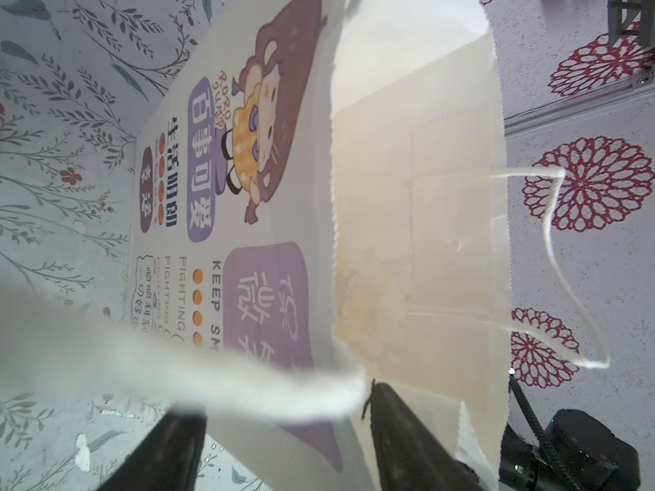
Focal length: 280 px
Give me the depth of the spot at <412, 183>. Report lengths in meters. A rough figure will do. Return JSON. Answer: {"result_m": 0.20}
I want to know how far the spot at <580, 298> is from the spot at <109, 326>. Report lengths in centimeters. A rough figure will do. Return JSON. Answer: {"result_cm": 90}
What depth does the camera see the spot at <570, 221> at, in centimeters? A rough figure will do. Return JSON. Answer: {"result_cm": 73}
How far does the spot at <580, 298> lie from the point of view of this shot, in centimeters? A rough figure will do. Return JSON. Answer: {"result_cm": 70}
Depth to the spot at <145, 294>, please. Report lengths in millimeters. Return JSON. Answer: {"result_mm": 221}
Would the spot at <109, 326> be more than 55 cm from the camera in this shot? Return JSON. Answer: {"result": false}
